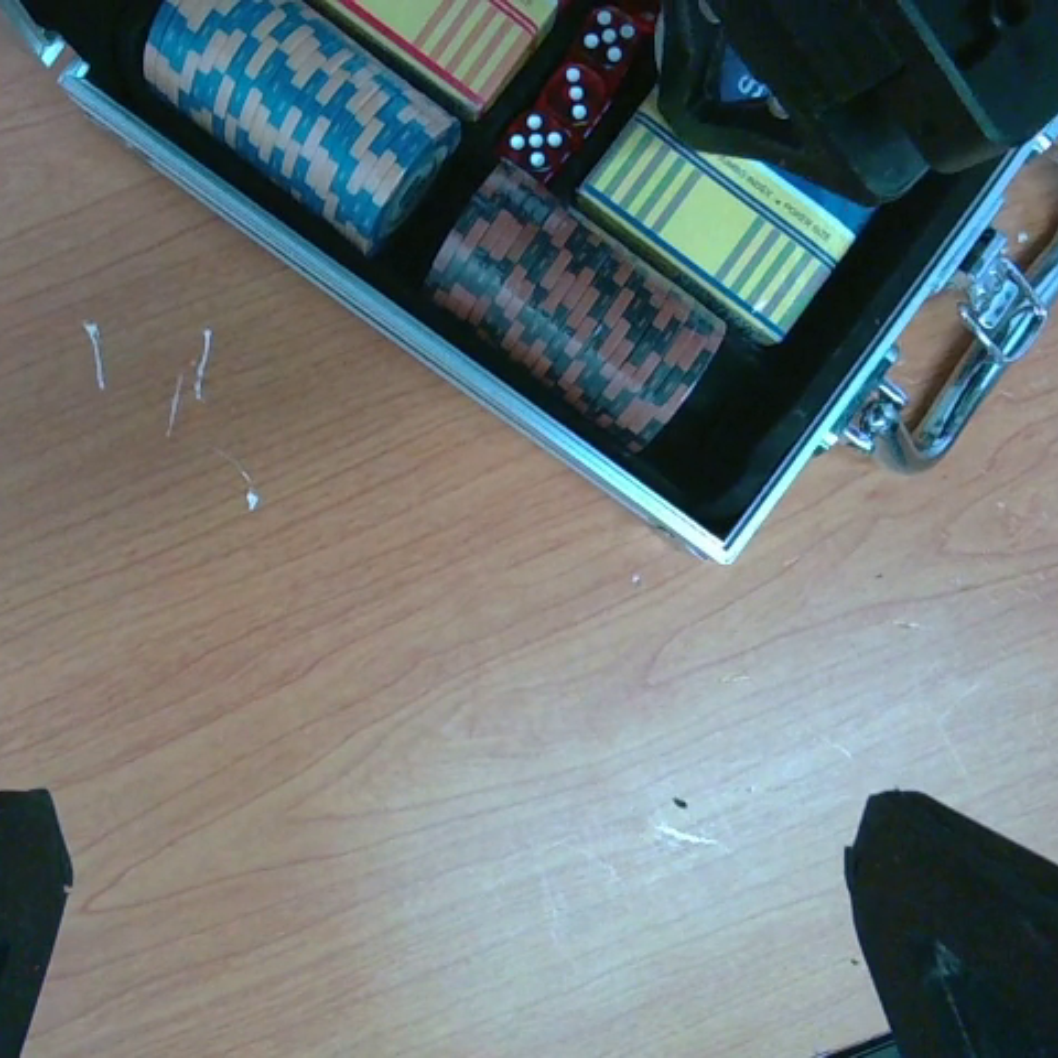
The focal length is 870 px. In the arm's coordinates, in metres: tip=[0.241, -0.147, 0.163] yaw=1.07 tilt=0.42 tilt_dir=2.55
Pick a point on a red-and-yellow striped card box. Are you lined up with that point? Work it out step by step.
Red-and-yellow striped card box: pixel (468, 45)
Spot straight below the gripper: (437, 648)
Gap right in the image ≈ 0.008 m
Gap up in the image ≈ 0.156 m
Image right, in the arm's axes = (cos(yaw), sin(yaw)) = (cos(1.07), sin(1.07)) = (0.480, 0.877)
Image up, in the arm's axes = (-sin(yaw), cos(yaw)) = (-0.877, 0.480)
Move = gap right × image right + gap up × image up = 0.008 × (0.480, 0.877) + 0.156 × (-0.877, 0.480) = (-0.133, 0.082) m
Goal = tip + move = (0.241, -0.147) + (-0.133, 0.082) = (0.108, -0.065) m
Length of the move = √((-0.133)² + 0.082²) = 0.156 m
Lined up (within 0.02 m)? 0.156 ≥ 0.02, so no
